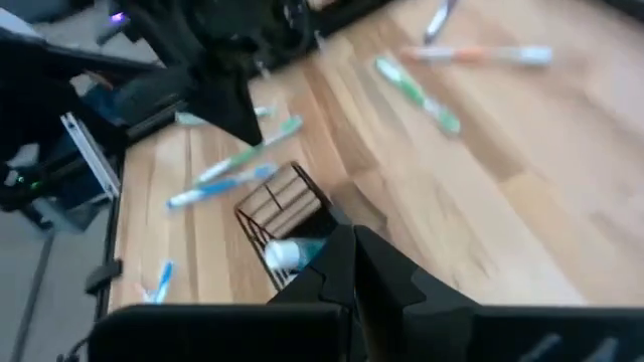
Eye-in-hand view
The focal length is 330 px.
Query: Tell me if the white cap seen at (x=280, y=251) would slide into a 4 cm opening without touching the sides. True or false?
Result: True
